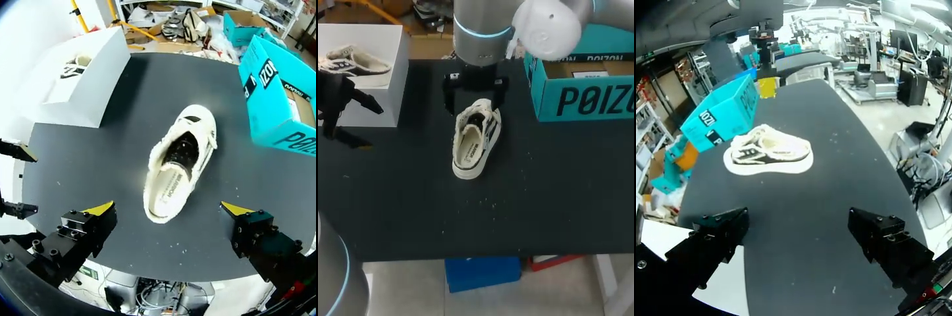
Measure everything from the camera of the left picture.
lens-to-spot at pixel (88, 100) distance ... 277 mm
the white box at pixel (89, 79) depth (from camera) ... 251 mm
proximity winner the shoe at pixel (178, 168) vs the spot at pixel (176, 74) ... The shoe at pixel (178, 168)
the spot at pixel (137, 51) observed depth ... 1345 mm
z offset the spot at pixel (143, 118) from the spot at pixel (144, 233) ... 54 mm
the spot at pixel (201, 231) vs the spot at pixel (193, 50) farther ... The spot at pixel (193, 50)
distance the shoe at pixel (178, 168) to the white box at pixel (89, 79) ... 275 mm
